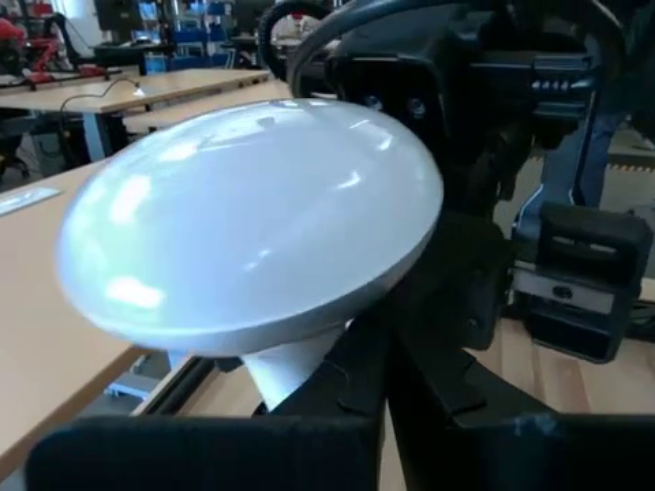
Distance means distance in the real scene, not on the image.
distance between the spot at column 425, row 262 and the spot at column 68, row 345 - 23.0 in
the spot at column 68, row 345 observed depth - 23.1 in
camera depth of the spot at column 228, row 388 - 19.0 in
camera range to the spot at column 143, row 92 - 97.3 in
the spot at column 496, row 367-the spot at column 425, row 262 closer to camera - the spot at column 425, row 262
the spot at column 553, row 304 z distance from camera - 6.1 in
the spot at column 583, row 347 depth value - 6.1 in
